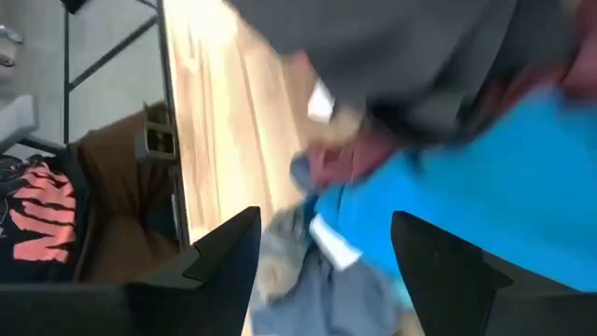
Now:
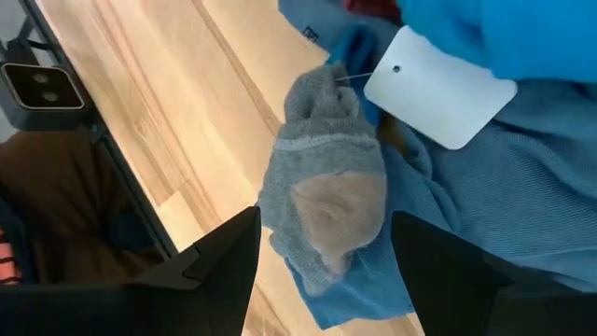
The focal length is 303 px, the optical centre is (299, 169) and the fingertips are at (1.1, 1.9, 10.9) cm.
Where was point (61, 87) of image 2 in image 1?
[167, 143]
